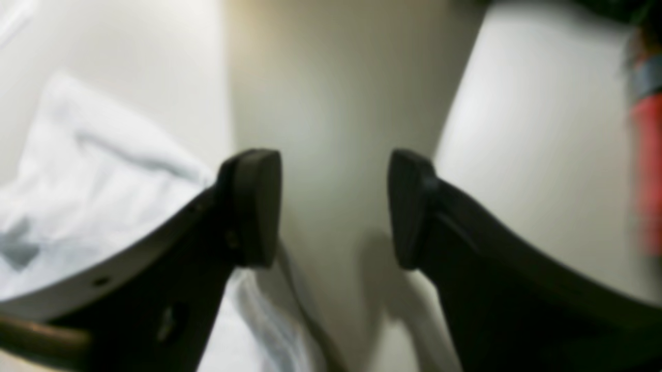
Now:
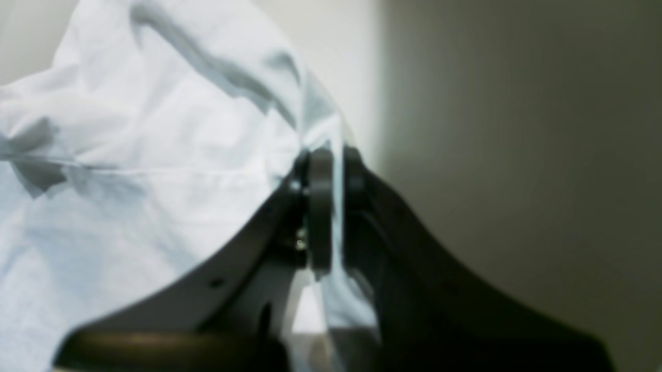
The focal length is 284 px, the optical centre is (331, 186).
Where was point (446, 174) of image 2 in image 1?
[284, 203]
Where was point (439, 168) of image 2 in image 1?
[281, 201]
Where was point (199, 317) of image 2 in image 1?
on the gripper
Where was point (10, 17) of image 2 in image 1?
[12, 145]
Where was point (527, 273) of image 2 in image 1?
[323, 244]
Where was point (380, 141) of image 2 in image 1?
hidden
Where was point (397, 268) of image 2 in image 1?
on the gripper
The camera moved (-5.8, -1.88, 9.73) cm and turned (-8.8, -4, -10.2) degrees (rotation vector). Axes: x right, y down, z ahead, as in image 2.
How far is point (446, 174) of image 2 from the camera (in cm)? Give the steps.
In image 1: (284, 203)
Lens distortion: small
Corrected for the turn = (284, 203) rotated by (8.8, 4, 10.2) degrees = (306, 153)
Shift in x = 306 - 446 = -140 px
Pixels from centre = 306 - 331 = -25 px
Depth = (focal length * move right - pixels from centre * move ahead) / shift = (284 * (-5.8) - (-25) * 9.73) / (-140) = (-1647.2 - (-243.25)) / (-140) = -1403.95 / (-140) = 10.0 cm
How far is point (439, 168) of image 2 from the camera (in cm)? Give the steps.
In image 1: (281, 201)
Lens distortion: small
Corrected for the turn = (281, 201) rotated by (8.8, 4, 10.2) degrees = (303, 150)
Shift in x = 303 - 439 = -136 px
Pixels from centre = 303 - 331 = -28 px
Depth = (focal length * move right - pixels from centre * move ahead) / shift = (284 * (-5.8) - (-28) * 9.73) / (-136) = (-1647.2 - (-272.44)) / (-136) = -1374.76 / (-136) = 10.1 cm
